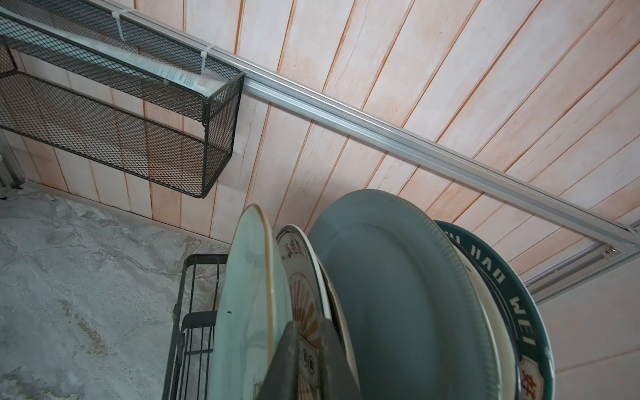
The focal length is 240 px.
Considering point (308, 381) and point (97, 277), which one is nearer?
point (308, 381)

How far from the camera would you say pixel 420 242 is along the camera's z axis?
0.542 feet

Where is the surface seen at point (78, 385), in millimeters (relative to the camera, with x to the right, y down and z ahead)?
(-344, 248, 318)

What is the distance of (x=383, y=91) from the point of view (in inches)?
14.52

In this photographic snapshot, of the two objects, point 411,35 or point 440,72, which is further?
point 440,72

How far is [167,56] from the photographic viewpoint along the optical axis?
30.0 centimetres

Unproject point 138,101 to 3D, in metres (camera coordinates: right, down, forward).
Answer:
(-0.312, -0.159, 0.389)

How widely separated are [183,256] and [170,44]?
1.239 ft

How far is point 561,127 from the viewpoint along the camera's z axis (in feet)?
1.263

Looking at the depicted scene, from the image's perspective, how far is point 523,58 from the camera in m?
0.335

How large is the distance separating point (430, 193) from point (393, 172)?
9.1 cm

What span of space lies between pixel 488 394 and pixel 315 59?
0.373 metres

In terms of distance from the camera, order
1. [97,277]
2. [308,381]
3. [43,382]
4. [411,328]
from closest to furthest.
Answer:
[308,381] → [411,328] → [43,382] → [97,277]

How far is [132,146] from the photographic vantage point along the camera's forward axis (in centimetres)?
43.3

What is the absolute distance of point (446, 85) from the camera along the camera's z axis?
360mm

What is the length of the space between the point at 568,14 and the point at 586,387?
0.619m

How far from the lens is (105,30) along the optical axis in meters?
0.287

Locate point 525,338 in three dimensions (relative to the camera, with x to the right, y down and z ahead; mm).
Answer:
(152, 96, 184)

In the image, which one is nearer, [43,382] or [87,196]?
[43,382]

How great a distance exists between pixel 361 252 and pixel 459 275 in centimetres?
9.5

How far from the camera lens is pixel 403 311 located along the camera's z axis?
6.94 inches

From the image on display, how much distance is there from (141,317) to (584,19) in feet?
2.487

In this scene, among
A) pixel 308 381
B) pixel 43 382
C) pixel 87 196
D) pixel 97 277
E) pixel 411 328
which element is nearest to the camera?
pixel 308 381
